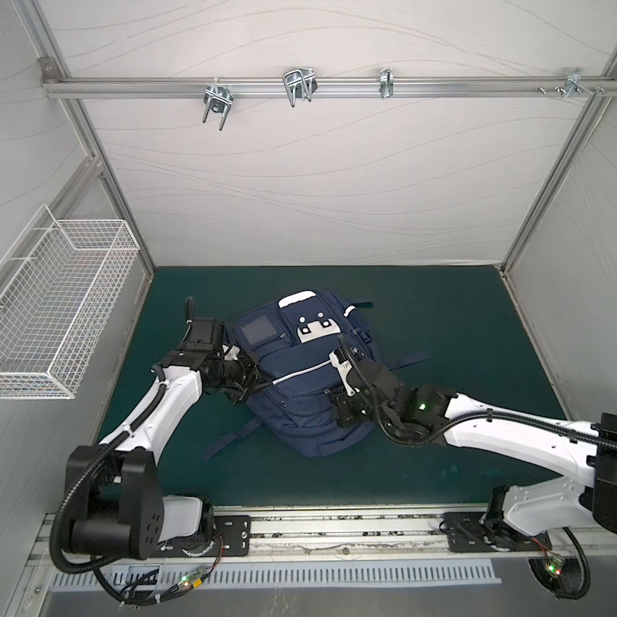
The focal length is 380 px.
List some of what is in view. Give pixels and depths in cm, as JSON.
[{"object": "white wire basket", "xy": [67, 275], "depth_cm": 77.6}]
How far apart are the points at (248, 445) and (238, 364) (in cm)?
22.8
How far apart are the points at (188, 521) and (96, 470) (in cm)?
24.6
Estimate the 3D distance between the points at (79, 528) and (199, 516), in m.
0.257
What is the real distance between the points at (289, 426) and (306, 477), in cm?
12.0
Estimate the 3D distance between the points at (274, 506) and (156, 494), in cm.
41.7
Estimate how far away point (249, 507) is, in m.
0.795
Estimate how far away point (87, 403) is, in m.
0.926
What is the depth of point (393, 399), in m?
0.591
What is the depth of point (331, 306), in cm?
106.4
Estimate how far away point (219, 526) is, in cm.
76.0
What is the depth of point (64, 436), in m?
0.831
